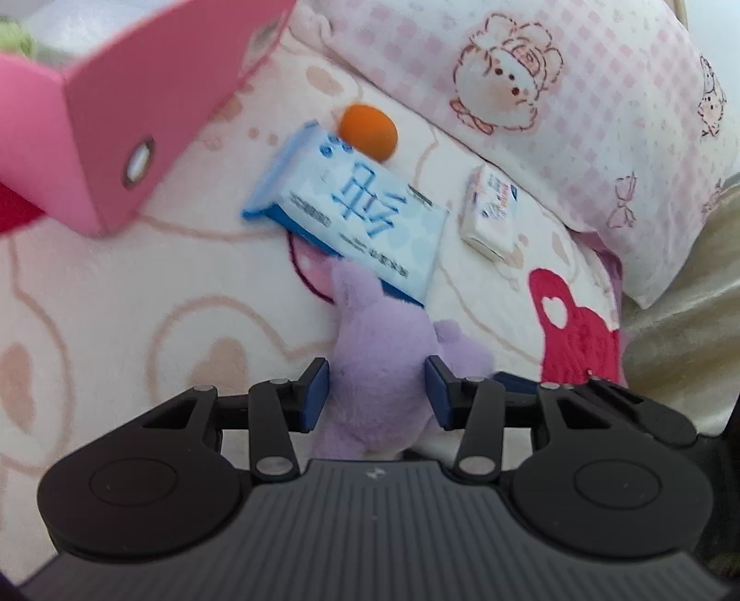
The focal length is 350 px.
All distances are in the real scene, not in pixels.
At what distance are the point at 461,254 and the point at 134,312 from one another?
0.220 m

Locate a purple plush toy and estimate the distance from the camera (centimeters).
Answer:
[370, 342], 14.6 centimeters

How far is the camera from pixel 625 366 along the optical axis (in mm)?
622

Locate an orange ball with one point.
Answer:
(369, 131)

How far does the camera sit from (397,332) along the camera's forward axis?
150 mm

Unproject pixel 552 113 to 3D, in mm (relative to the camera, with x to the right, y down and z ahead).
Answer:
(180, -174, 285)

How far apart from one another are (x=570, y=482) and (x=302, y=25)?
1.154 feet

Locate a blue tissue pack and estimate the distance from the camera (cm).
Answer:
(352, 208), 19.7 cm

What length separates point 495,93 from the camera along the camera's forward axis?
273 millimetres

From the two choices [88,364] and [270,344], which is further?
[270,344]

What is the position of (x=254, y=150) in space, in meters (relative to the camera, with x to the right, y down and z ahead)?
(-0.076, -0.086, 0.199)

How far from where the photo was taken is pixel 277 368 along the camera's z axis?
16.1cm

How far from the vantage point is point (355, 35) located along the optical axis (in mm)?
242

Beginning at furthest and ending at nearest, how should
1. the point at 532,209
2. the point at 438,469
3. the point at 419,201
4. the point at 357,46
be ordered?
the point at 532,209 > the point at 357,46 > the point at 419,201 > the point at 438,469

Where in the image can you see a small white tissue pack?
(490,213)

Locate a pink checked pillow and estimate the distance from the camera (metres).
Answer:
(532, 93), 0.272 metres

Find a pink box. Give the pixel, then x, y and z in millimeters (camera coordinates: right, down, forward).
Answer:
[130, 107], at (-88, -64, 89)

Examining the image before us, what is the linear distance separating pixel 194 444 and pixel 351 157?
0.181 metres

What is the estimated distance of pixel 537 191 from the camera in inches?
13.32

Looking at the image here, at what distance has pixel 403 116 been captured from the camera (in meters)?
0.278

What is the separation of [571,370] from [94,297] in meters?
0.356

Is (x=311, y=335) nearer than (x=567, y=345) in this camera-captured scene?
Yes

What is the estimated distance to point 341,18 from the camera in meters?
0.235
